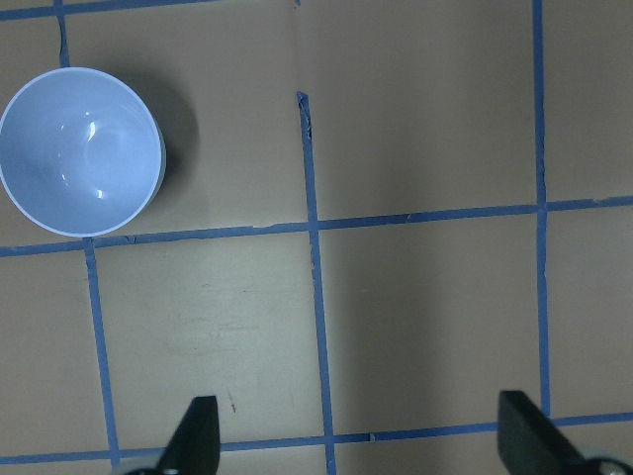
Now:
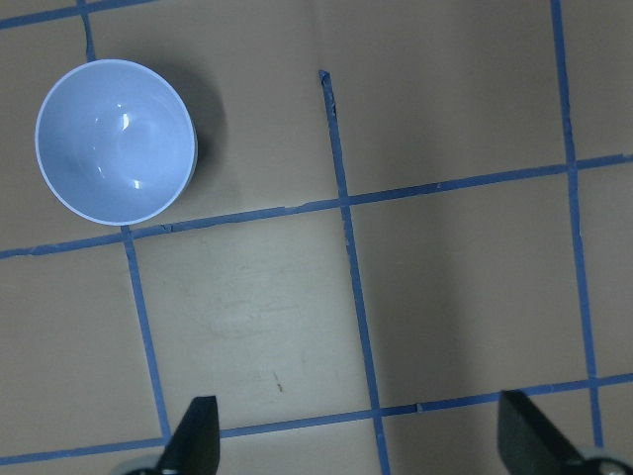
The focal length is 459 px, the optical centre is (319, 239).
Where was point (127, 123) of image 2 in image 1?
[93, 131]
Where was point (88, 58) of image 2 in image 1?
[61, 61]
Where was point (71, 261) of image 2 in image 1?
[29, 266]
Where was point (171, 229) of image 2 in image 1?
[134, 240]
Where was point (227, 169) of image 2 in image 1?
[196, 184]
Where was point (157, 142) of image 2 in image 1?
[126, 151]
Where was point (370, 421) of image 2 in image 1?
[322, 447]
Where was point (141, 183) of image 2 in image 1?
[105, 193]
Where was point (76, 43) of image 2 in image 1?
[50, 43]
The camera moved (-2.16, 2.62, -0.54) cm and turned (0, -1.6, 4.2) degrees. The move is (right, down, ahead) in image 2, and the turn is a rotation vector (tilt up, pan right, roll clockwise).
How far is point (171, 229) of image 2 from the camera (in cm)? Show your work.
Match in image 1: (134, 240)
Lens distortion: small
With the camera's turn undone = (134, 240) rotated by (0, 1.6, -4.2) degrees = (149, 253)
Disparity in y = 253 - 229 = 24 px
Pixels from centre = 253 - 239 = 14 px
Depth = (focal length * move down - pixels from centre * move ahead) / disparity = (459 * 2.62 - 14 * (-0.54)) / 24 = (1202.58 - (-7.56)) / 24 = 1210.14 / 24 = 50.4 cm
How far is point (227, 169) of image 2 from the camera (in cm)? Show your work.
Match in image 1: (196, 184)
Lens distortion: small
With the camera's turn undone = (196, 184) rotated by (0, 1.6, -4.2) degrees = (206, 193)
Disparity in y = 193 - 169 = 24 px
Pixels from centre = 193 - 239 = -46 px
Depth = (focal length * move down - pixels from centre * move ahead) / disparity = (459 * 2.62 - (-46) * (-0.54)) / 24 = (1202.58 - 24.84) / 24 = 1177.74 / 24 = 49.1 cm
